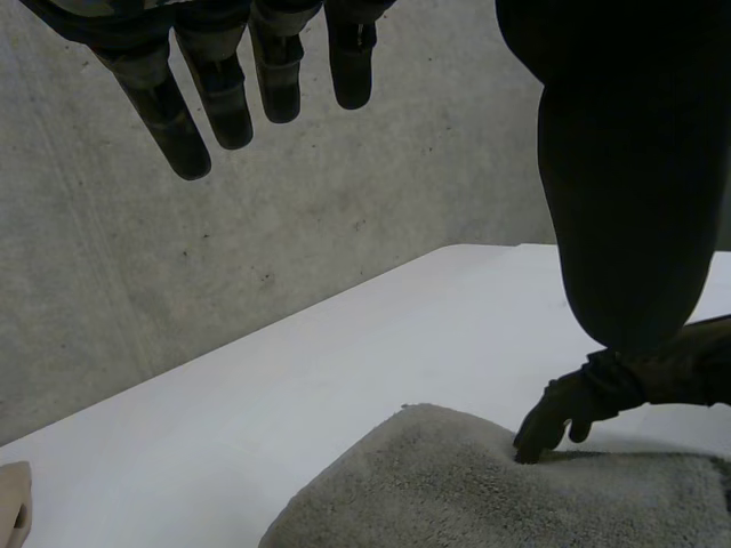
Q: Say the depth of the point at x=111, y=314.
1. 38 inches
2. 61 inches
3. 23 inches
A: 3.
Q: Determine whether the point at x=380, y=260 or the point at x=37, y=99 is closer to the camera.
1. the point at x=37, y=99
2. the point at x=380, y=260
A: 1.
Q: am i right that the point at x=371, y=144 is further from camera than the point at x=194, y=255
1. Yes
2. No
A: 1.
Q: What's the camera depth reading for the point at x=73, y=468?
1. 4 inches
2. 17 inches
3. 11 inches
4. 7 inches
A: 2.
